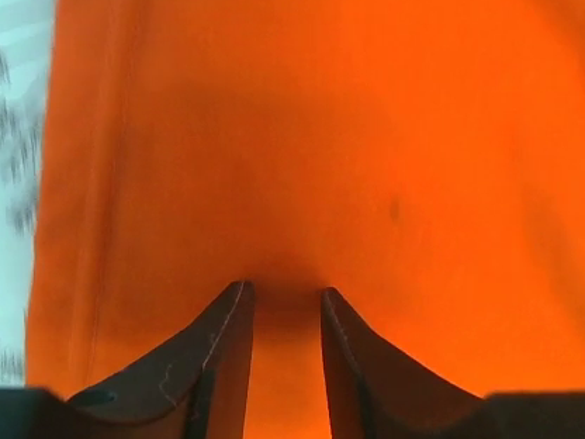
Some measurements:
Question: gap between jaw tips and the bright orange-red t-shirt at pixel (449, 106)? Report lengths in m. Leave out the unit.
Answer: 0.065

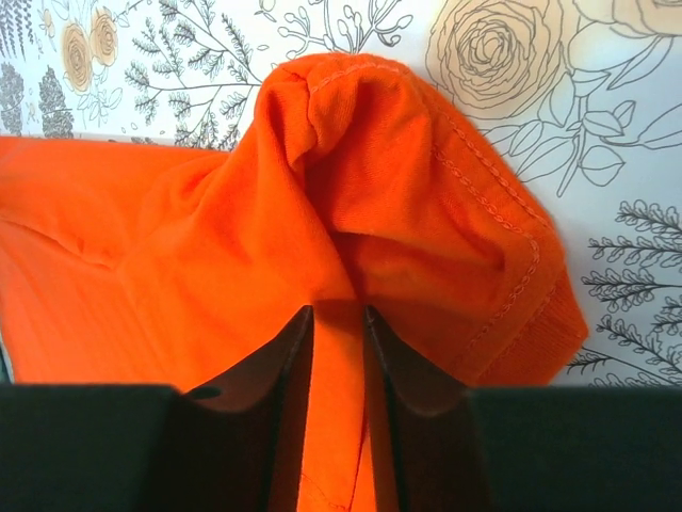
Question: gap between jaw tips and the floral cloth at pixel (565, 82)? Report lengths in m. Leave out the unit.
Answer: 0.097

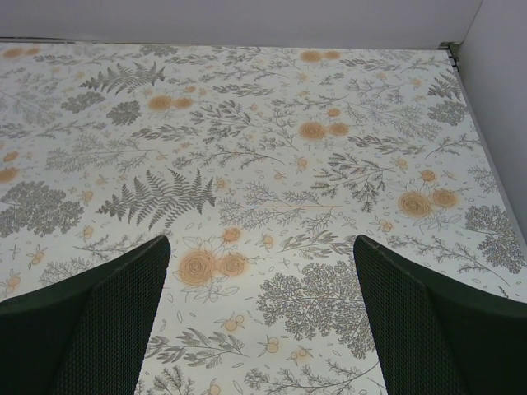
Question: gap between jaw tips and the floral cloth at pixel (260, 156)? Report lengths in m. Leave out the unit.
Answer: 0.327

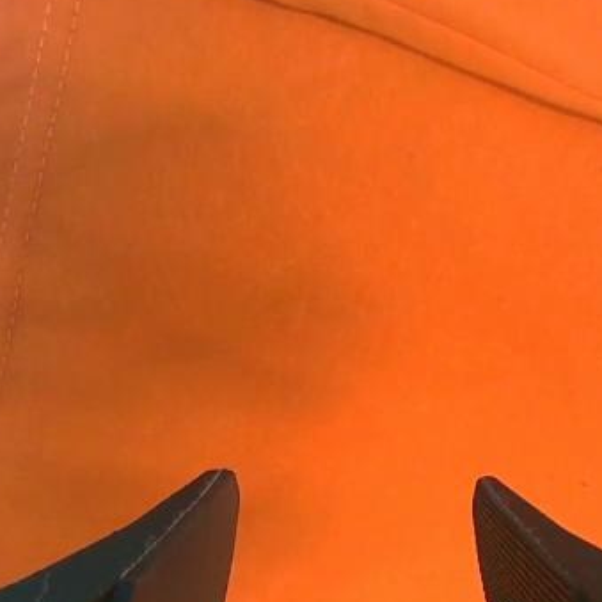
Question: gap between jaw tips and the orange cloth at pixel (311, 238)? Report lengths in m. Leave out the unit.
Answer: 0.078

